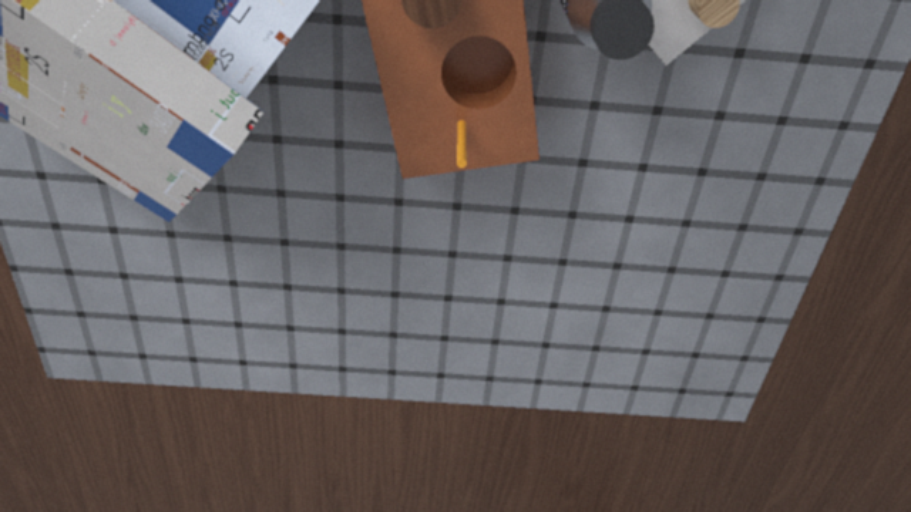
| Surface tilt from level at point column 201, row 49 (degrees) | 0 |
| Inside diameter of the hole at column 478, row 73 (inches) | 1.9 |
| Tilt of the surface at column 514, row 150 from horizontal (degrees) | 0 |
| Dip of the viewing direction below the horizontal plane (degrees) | 56 |
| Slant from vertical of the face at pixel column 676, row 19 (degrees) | 90 |
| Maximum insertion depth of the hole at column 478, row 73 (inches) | 1.1 |
